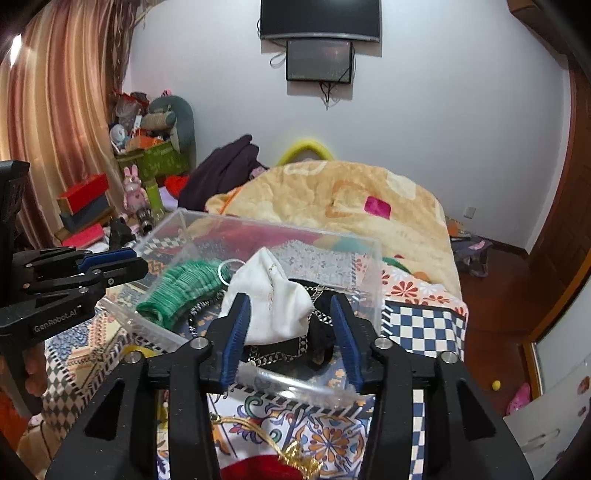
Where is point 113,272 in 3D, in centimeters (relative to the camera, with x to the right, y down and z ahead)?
(-13.0, 2.0, 13.2)

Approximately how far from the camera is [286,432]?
0.14m

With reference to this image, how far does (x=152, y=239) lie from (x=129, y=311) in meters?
0.11

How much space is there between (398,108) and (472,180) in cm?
73.7

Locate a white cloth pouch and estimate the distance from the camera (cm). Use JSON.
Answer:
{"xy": [273, 299], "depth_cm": 16.4}

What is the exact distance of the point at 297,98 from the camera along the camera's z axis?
1.25m

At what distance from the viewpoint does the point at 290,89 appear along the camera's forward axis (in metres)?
1.22

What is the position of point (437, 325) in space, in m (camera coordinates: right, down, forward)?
(0.175, 0.094, 0.213)

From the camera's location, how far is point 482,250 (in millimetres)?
1006

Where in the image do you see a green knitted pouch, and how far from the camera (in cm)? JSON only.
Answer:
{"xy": [183, 286], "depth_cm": 23.0}

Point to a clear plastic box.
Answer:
(375, 269)

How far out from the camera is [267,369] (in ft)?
0.54

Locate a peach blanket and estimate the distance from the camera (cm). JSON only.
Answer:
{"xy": [332, 199], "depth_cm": 69.2}

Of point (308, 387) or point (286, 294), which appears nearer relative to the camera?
point (308, 387)

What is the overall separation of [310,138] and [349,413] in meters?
1.50

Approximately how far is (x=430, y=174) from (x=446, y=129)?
344 mm

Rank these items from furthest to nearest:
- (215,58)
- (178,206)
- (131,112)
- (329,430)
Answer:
1. (131,112)
2. (215,58)
3. (178,206)
4. (329,430)

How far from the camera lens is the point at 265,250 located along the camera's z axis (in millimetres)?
223

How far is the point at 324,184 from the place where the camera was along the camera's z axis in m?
0.72

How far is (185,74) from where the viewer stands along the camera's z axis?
1.25m

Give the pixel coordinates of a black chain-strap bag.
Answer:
(291, 347)

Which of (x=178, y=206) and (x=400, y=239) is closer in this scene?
(x=400, y=239)
